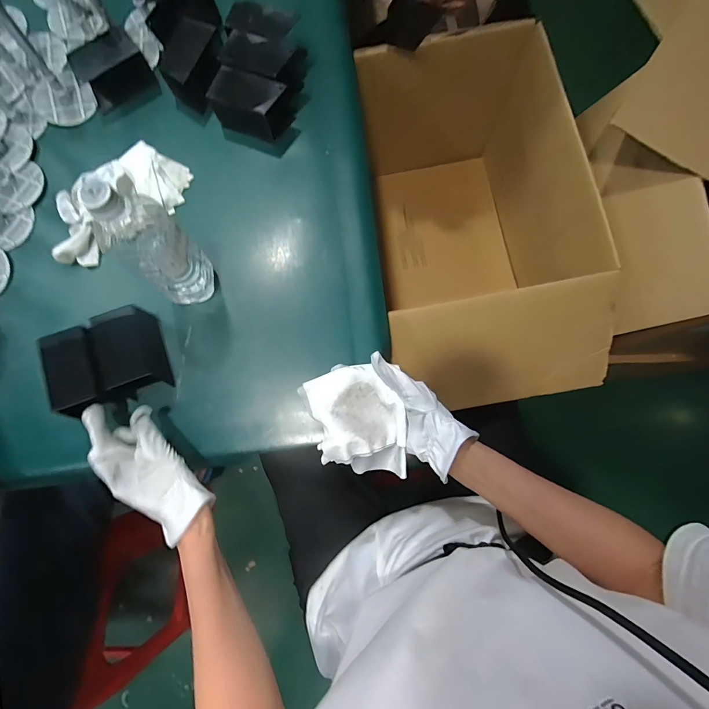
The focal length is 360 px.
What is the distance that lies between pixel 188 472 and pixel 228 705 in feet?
0.72

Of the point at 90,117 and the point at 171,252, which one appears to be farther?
the point at 90,117

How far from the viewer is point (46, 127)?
0.57 metres

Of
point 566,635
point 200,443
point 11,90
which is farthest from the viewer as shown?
point 11,90

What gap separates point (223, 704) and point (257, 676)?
3.4 cm

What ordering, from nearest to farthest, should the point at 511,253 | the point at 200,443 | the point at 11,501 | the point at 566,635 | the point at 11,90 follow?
1. the point at 566,635
2. the point at 200,443
3. the point at 11,501
4. the point at 11,90
5. the point at 511,253

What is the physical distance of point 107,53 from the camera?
1.728ft

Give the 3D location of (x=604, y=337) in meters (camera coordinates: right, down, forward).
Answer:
(0.412, -0.027, 0.585)

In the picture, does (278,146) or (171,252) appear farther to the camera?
(278,146)

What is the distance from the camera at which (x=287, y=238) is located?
533 mm

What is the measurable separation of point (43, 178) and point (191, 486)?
53.0 cm

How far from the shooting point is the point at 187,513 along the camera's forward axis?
385 mm

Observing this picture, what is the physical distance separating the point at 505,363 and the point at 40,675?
0.85m

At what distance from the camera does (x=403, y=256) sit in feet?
2.97

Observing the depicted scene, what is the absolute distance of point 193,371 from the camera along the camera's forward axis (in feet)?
1.58

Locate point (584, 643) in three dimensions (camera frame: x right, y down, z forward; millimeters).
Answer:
(139, 175, 215)

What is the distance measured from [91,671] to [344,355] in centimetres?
74.0

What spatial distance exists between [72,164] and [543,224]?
0.83 meters

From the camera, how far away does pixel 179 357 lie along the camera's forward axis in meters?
0.48

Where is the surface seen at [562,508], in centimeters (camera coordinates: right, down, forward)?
(22.1, 16.3, 37.6)

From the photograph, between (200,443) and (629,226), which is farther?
(629,226)

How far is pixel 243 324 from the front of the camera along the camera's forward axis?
0.49 meters

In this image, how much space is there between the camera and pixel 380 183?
35.76 inches
